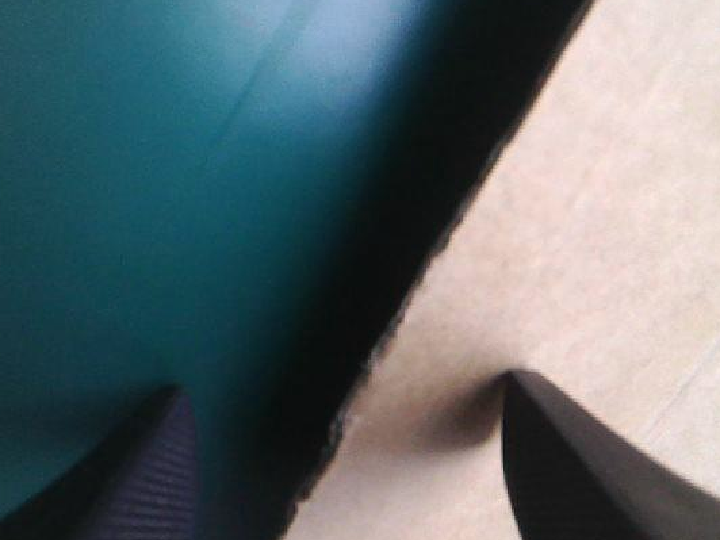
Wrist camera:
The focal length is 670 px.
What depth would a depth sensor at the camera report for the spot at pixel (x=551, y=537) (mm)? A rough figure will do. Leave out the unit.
100
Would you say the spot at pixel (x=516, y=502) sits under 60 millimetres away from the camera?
No.
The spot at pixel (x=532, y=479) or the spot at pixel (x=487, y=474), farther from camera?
spot at pixel (x=487, y=474)
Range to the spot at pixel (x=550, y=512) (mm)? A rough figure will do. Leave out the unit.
100
